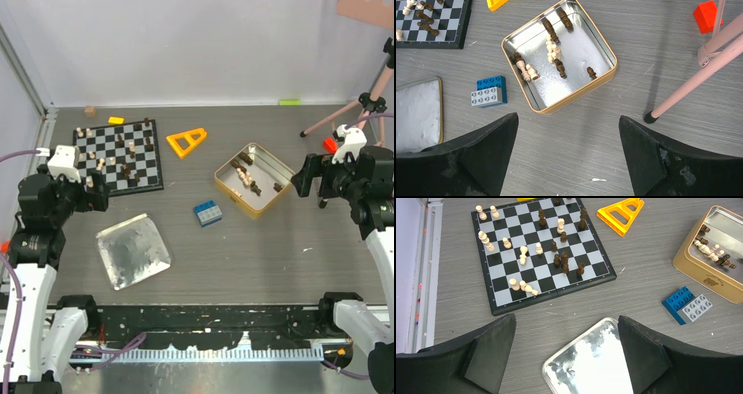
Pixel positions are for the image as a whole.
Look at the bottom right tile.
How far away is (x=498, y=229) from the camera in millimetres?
430

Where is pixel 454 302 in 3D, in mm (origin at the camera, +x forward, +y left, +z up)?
(382, 251, -13)

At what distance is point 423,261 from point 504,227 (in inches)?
8.27

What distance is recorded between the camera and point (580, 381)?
340 millimetres

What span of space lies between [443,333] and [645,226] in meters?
0.55

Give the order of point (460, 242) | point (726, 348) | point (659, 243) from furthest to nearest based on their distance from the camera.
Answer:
point (659, 243)
point (460, 242)
point (726, 348)

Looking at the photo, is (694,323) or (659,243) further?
(659,243)

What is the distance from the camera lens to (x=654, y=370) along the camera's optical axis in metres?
0.09

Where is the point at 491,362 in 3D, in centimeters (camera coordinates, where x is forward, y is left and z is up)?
(10.2, 4.6, -3.9)

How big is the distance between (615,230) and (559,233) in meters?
0.15

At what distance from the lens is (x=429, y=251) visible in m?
0.43

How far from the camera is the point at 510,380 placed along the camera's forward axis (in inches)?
13.22

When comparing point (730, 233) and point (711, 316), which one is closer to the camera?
point (711, 316)

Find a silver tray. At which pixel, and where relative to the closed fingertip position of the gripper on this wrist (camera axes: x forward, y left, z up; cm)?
(588, 365), offset (20.2, -4.1, -12.0)

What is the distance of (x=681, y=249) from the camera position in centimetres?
42.3

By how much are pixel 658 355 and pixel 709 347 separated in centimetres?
40.1

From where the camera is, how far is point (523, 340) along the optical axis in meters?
0.36

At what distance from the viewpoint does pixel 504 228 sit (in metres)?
0.43
